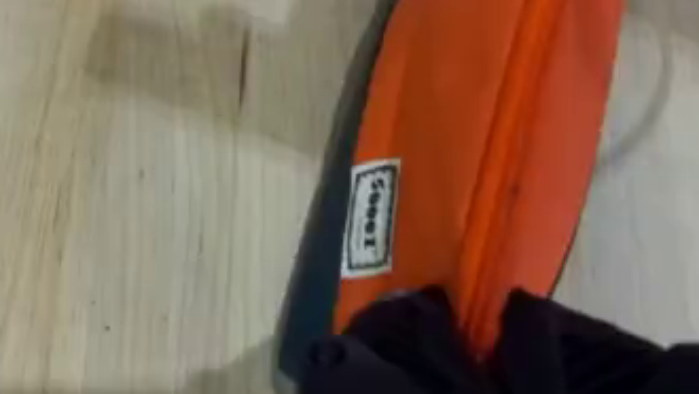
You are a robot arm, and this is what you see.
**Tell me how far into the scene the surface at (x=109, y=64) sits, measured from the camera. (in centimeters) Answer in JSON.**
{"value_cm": 27.6}

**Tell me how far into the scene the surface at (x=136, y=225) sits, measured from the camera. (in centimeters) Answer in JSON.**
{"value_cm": 25.9}

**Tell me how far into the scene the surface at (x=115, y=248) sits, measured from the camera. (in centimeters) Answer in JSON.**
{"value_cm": 25.4}

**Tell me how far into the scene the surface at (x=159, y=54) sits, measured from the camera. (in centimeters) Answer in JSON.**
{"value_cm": 28.4}

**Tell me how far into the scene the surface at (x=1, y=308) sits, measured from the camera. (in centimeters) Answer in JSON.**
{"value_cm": 23.7}

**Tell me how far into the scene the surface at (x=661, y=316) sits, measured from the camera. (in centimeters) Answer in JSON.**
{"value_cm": 30.9}

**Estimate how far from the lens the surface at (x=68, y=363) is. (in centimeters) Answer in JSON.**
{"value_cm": 23.7}

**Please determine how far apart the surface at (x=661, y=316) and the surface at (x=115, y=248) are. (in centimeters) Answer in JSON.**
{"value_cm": 20.9}

